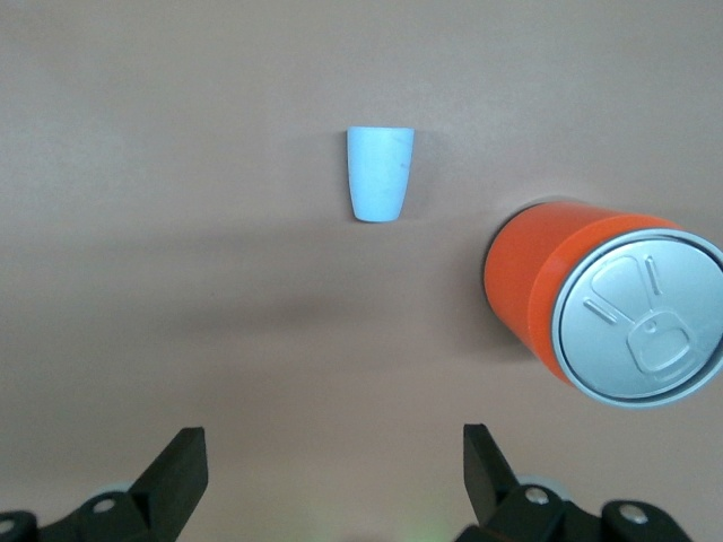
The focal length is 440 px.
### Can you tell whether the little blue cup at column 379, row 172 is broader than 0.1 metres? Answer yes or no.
No.

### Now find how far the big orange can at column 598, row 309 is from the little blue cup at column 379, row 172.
approx 0.258 metres

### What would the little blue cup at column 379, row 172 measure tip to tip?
Estimated 0.108 metres.

